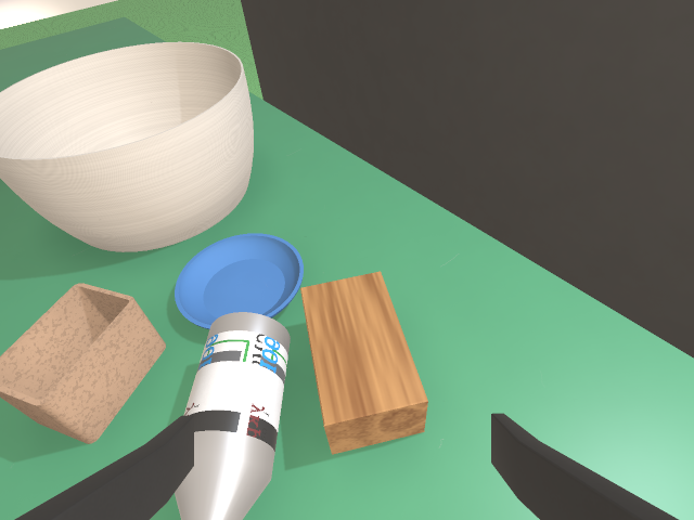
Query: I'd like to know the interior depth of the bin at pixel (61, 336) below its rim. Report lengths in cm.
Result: 5.5
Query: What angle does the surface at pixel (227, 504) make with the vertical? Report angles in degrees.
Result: 40
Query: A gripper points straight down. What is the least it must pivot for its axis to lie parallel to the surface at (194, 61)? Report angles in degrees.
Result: 2
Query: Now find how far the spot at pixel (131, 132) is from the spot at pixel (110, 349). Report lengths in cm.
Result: 35.9
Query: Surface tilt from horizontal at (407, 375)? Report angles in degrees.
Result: 0
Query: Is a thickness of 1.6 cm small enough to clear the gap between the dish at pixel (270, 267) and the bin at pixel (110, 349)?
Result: Yes
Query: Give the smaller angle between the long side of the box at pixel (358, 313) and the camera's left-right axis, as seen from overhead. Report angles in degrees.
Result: 78
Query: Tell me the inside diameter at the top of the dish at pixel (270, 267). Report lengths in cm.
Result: 10.4
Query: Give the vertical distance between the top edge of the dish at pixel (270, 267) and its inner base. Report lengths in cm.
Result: 1.6
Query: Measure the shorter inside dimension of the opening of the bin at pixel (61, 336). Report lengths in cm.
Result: 5.0
